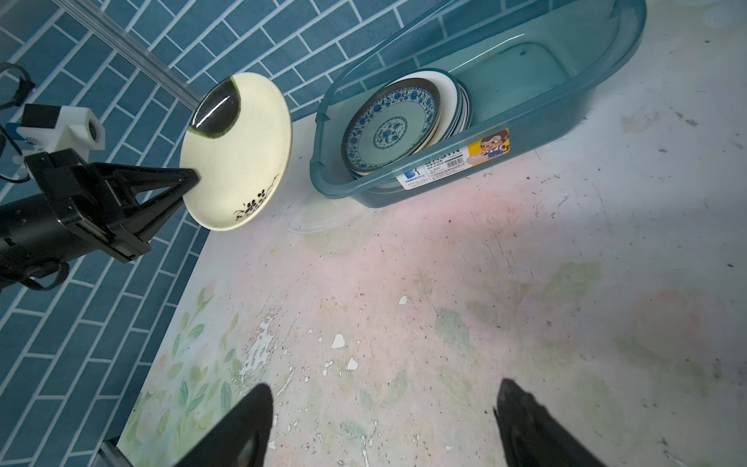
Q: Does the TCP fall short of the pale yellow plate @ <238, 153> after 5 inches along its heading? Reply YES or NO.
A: YES.
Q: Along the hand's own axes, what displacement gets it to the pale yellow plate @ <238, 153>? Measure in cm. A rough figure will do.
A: 16 centimeters left, 4 centimeters up and 24 centimeters forward.
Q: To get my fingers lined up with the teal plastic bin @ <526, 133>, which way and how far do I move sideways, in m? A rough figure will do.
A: 0.15 meters right.
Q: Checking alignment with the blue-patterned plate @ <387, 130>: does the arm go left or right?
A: Right.
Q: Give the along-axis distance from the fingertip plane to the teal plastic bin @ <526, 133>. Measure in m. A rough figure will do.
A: 0.23 meters.
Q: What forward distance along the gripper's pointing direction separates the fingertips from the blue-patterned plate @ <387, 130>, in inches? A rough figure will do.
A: 14 inches.
